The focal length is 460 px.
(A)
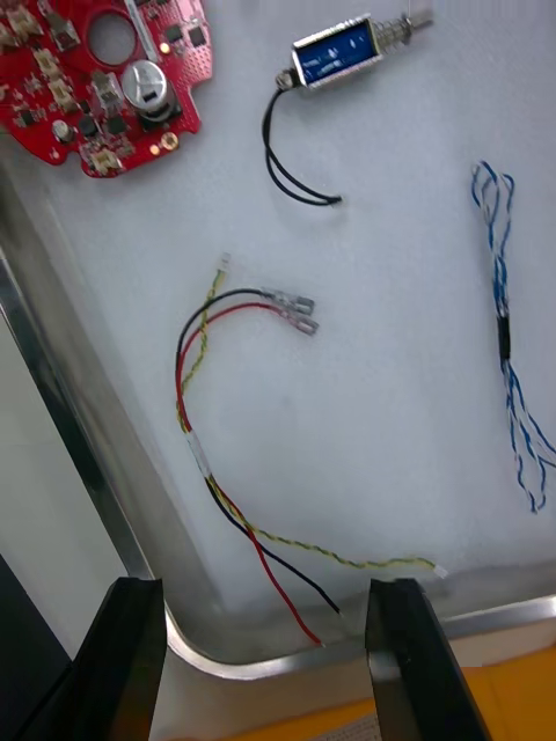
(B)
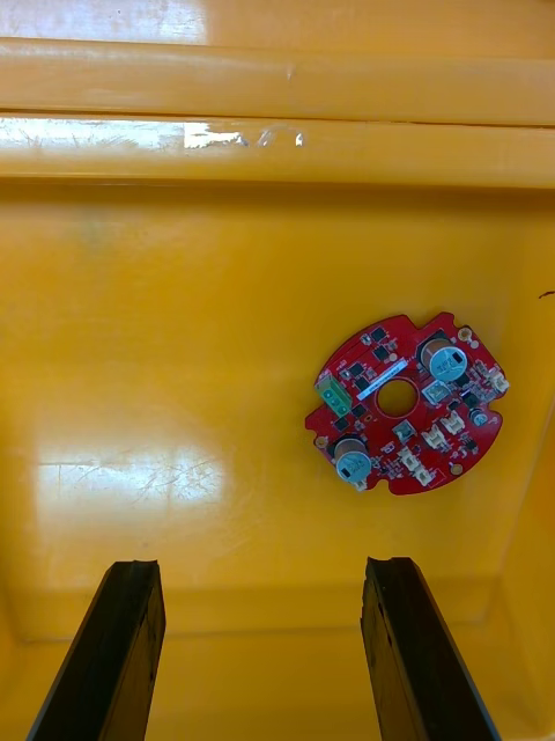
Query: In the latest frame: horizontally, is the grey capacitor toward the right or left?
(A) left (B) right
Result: (B) right
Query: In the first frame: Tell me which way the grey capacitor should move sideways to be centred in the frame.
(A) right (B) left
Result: (A) right
